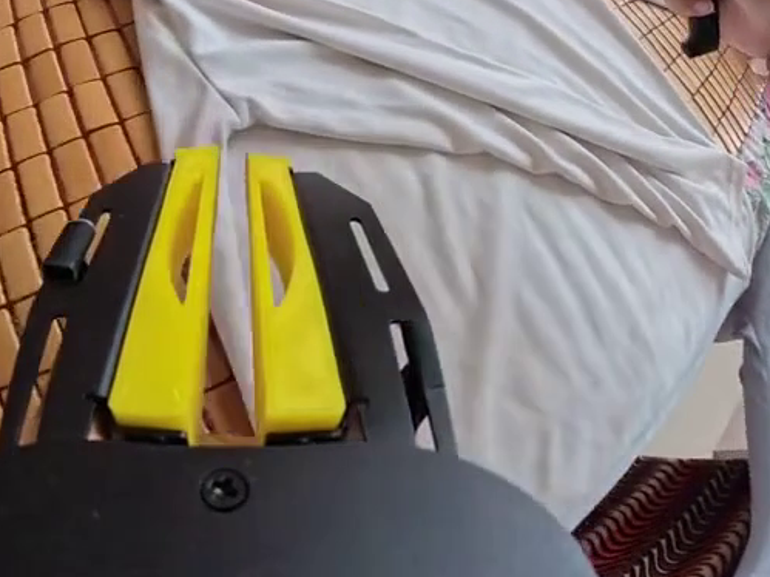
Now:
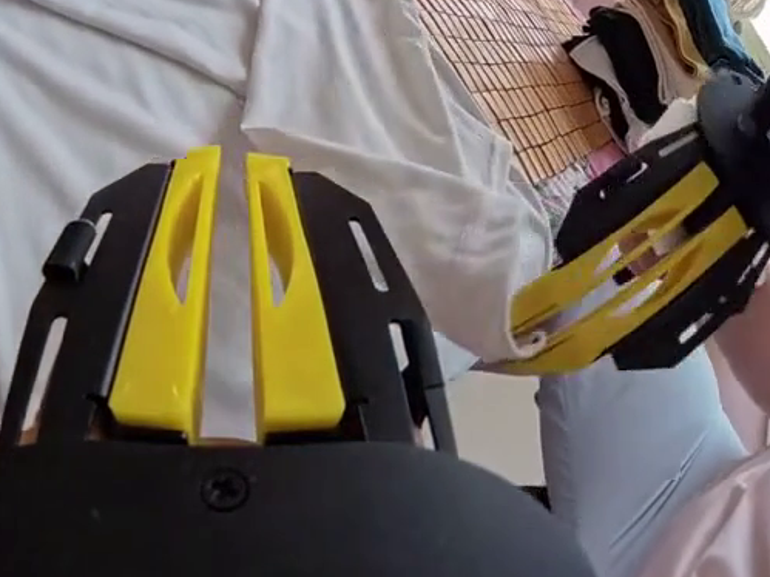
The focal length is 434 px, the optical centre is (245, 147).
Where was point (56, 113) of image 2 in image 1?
hidden
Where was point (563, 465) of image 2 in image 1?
[768, 435]
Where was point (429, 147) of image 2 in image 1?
[654, 169]
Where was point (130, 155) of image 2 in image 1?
hidden
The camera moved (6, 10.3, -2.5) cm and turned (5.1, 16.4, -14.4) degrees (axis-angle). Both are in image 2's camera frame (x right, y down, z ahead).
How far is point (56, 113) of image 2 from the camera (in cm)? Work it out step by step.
Same point in image 1: hidden, so can't triangulate
Depth by eye: about 22.5 cm
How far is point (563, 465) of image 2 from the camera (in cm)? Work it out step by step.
Same point in image 1: (768, 435)
Lens distortion: too large to triangulate
Depth by eye: about 25.8 cm
